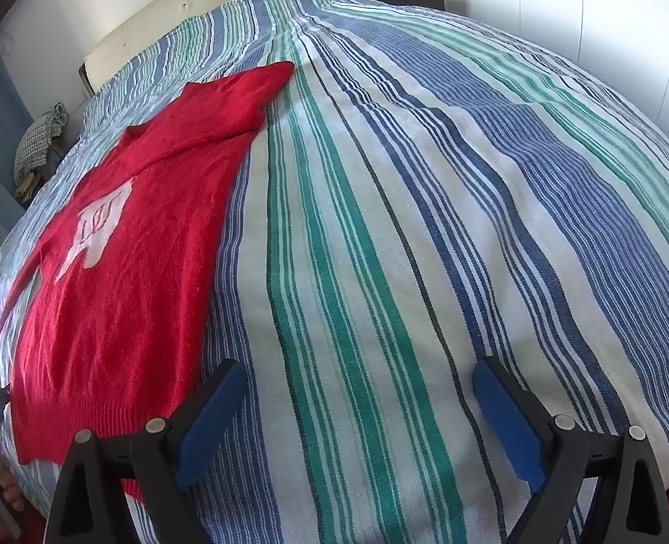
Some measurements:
> Say the depth of the red jumper at [128, 257]. Answer in inches. Answer in JSON.
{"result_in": 6}
> When you look at this photo, can you tell me which of the two, pixel [458, 236] or pixel [416, 50], is positioned farther away from the camera that took it? Answer in JSON.
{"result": "pixel [416, 50]"}
> What's the straight distance from pixel [371, 249] over to the red jumper at [128, 257] (inches)? Answer in JSON.
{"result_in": 6}
> what is distance between pixel [509, 265] and pixel [316, 248]
Answer in inches. Answer in JSON.
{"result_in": 3}
> Could you estimate how far pixel [371, 249] is from the camera (inches)? Answer in JSON.
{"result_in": 5}
